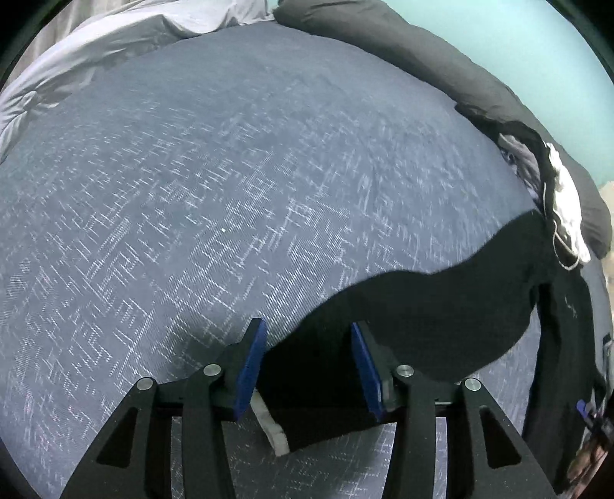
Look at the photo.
How far away from the viewer does pixel (195, 243) sit, in inches? Reply in plain English.
The z-distance from the camera to pixel (195, 243) is 5.3 inches.
How far away from the viewer does pixel (387, 104) sit, in inches? Reply in plain English.
The z-distance from the camera to pixel (387, 104) is 12.2 inches.
How far away from the viewer does pixel (263, 286) sit, in inches? Reply in plain English.
The z-distance from the camera to pixel (263, 286) is 5.3 inches.
How far away from the viewer does pixel (207, 172) sit, in inches? Reply in plain English.
The z-distance from the camera to pixel (207, 172) is 6.3 inches.
How far away from the viewer does pixel (330, 225) sit, in inches? Reply in plain English.
The z-distance from the camera to pixel (330, 225) is 6.5 inches.
How far away from the viewer does pixel (276, 245) sit, in inches? Reply in plain English.
The z-distance from the camera to pixel (276, 245) is 5.8 inches.
Camera-to-pixel (423, 90) range, in inches? Reply in plain English.
The scene depth at pixel (423, 90) is 17.5 inches.
